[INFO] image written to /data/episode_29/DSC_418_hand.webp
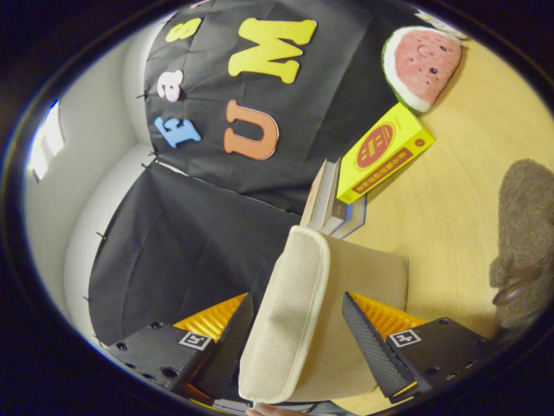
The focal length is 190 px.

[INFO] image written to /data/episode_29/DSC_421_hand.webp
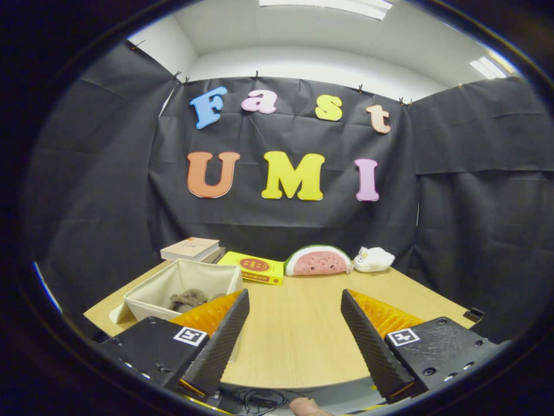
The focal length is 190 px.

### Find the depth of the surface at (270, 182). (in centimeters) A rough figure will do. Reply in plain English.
Around 111 cm.

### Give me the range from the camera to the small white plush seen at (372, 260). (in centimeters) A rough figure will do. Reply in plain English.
The small white plush seen at (372, 260) sits about 74 cm away.

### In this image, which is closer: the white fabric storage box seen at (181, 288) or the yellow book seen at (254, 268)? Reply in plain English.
It looks like the white fabric storage box is nearer.

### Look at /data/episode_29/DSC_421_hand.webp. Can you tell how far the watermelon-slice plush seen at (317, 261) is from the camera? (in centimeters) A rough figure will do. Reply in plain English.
Its depth is about 75 cm.

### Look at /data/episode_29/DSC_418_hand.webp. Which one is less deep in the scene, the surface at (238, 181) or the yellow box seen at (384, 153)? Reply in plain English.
It's the yellow box seen at (384, 153).

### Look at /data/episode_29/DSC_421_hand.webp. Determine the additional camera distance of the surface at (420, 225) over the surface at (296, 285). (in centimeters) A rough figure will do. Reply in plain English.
Depth difference is 37 cm.

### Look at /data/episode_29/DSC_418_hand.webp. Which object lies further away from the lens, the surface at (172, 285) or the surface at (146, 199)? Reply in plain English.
The surface at (146, 199) is further.

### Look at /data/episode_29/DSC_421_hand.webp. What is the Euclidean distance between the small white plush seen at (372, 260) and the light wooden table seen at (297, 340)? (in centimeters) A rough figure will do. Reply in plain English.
I get 58 cm.

